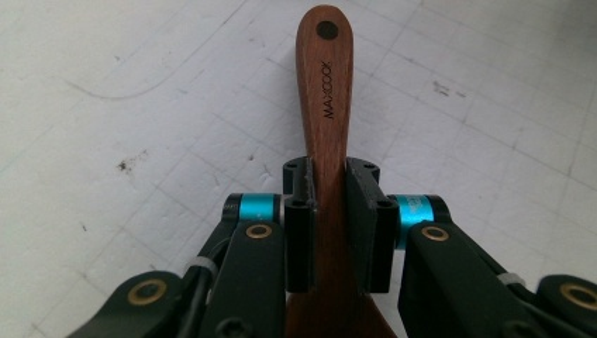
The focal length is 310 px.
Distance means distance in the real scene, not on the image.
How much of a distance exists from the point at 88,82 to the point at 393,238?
0.491 ft

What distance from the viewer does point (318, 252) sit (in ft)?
0.295

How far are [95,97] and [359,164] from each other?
0.123 metres

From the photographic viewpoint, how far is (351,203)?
0.089m

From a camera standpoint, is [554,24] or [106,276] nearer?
[106,276]

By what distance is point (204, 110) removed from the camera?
13.7cm

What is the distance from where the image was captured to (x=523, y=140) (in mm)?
137

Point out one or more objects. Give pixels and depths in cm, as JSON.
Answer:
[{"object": "handle", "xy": [324, 85], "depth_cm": 10.0}]

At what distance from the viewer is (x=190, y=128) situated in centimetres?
13.3

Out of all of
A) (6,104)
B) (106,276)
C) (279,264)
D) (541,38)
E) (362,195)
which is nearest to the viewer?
(279,264)

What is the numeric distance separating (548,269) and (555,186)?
1.43 inches

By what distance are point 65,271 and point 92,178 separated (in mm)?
36

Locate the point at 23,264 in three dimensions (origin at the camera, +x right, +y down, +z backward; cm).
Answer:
(-10.0, 3.4, -11.0)

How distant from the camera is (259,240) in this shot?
6.5 cm

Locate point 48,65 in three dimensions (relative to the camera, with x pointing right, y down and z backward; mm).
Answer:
(-119, -49, -144)

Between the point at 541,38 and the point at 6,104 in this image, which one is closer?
the point at 6,104

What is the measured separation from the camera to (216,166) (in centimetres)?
12.7

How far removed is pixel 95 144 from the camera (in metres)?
0.129
